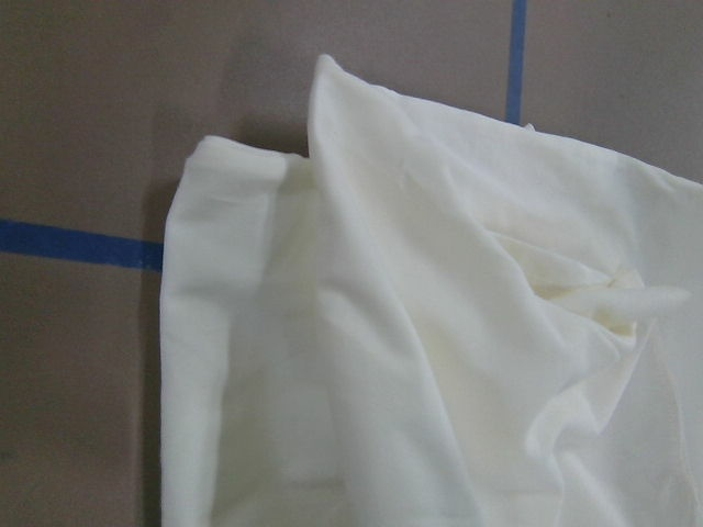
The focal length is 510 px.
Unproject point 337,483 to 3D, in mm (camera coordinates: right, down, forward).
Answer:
(-5, 81, 192)

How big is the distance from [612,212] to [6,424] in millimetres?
280

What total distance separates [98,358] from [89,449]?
29 mm

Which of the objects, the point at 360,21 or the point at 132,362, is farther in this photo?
the point at 360,21

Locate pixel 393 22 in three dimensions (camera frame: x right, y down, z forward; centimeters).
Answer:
(1.9, -10.9, 22.9)

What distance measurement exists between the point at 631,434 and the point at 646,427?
15mm

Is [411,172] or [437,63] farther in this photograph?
[437,63]

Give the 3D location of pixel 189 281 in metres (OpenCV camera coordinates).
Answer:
(-0.053, 0.005, 0.167)

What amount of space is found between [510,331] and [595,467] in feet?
0.476

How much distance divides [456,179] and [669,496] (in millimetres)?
247

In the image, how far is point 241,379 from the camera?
178 mm

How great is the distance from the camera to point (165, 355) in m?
0.166

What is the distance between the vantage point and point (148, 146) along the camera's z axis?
0.176 metres

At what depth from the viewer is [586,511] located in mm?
262

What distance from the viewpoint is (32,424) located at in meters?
0.154

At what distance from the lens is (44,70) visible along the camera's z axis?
16.2 centimetres

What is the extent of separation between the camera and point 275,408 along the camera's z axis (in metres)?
0.183

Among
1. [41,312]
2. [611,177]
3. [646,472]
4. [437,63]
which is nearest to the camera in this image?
[41,312]

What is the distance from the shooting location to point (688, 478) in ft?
1.031

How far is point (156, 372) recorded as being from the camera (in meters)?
0.173

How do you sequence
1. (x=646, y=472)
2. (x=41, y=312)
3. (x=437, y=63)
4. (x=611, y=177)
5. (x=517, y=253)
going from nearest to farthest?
(x=41, y=312)
(x=517, y=253)
(x=437, y=63)
(x=611, y=177)
(x=646, y=472)

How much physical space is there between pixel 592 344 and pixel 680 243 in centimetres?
15.9

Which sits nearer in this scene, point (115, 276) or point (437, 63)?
point (115, 276)
